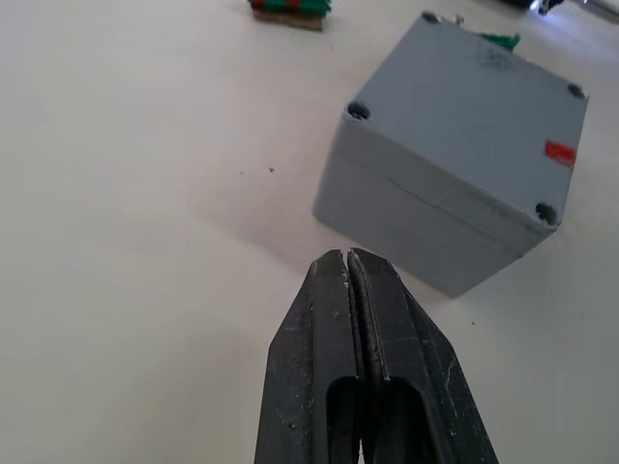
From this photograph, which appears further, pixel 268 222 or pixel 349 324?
pixel 268 222

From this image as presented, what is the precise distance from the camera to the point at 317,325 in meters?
0.064

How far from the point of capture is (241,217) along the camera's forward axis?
0.149 meters

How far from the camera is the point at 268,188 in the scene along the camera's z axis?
0.521ft

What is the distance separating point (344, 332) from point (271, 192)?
0.335ft

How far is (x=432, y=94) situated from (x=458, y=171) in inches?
1.26

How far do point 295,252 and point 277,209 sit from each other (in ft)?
0.067

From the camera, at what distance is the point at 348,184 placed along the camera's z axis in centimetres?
13.3

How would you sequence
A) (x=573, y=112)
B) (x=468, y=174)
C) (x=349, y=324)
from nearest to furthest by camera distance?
1. (x=349, y=324)
2. (x=468, y=174)
3. (x=573, y=112)

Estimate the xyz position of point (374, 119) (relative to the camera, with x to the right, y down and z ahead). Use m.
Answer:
(0.019, -0.033, 0.114)

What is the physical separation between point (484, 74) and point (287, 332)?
12.3cm

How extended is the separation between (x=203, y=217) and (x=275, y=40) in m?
0.119

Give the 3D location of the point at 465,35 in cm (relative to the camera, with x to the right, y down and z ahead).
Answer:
(6.2, -7.9, 15.2)

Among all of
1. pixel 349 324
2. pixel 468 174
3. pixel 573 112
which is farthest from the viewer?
pixel 573 112

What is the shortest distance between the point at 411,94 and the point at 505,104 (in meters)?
0.036

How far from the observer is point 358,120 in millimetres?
114

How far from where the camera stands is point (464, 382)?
59 mm

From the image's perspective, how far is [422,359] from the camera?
0.061 meters

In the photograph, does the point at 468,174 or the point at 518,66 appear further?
the point at 518,66

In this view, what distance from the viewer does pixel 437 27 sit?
150 millimetres

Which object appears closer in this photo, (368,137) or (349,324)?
(349,324)

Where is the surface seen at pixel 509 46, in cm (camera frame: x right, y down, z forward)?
(11.6, -10.8, 22.1)

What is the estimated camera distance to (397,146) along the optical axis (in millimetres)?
112
